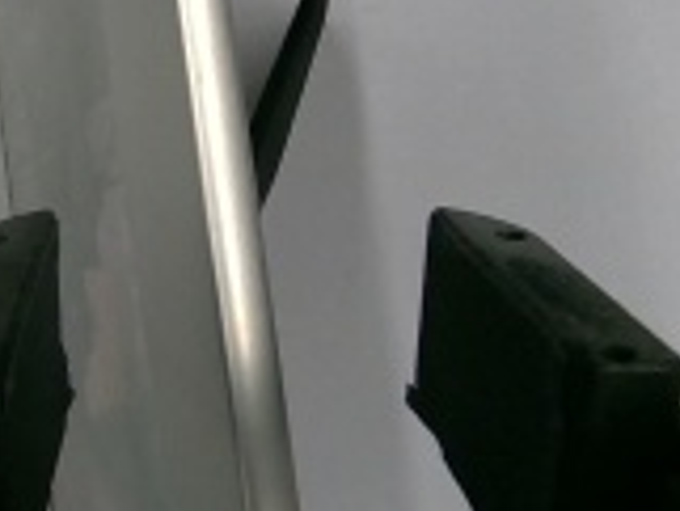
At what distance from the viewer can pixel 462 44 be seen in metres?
0.266

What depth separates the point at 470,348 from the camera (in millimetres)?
96

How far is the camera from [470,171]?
0.267 m

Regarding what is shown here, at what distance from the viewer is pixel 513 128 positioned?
270 millimetres

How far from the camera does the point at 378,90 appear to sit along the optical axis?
0.260 meters

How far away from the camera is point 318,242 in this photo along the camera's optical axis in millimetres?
256

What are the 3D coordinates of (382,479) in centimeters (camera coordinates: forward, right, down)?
(26.2, 1.0, 6.2)

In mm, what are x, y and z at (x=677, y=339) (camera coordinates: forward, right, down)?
(284, 93, 24)

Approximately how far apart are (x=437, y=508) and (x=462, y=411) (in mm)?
178

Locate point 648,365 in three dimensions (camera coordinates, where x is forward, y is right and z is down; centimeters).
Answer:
(7.7, 2.3, 0.8)

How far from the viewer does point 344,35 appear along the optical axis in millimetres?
257

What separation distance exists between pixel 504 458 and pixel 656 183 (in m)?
0.208

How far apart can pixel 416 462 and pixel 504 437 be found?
0.180m

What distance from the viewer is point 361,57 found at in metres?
0.258

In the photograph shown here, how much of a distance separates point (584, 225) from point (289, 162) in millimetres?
86

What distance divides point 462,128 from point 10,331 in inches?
8.06

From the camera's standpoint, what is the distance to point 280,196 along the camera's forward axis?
0.253 metres
